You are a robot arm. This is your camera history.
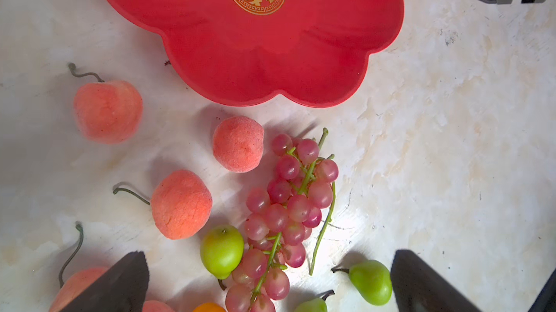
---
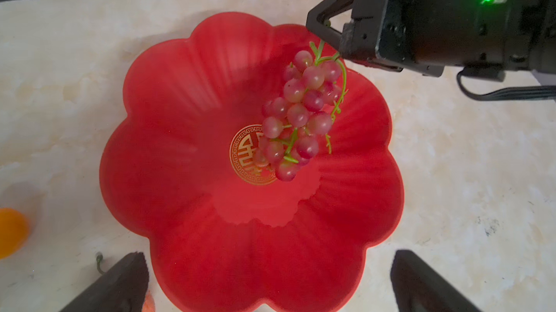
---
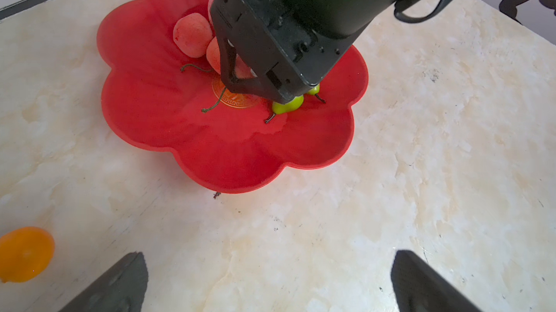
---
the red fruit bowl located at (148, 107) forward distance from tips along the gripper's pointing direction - 15.1 cm.
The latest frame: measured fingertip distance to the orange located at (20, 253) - 17.8 cm.
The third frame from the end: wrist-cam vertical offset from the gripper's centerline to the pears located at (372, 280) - 12.5 cm down.
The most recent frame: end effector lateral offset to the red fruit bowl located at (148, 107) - 10.3 cm to the left.
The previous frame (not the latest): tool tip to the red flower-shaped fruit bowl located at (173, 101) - 18.4 cm.
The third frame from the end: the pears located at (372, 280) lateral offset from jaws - 9.0 cm to the right.
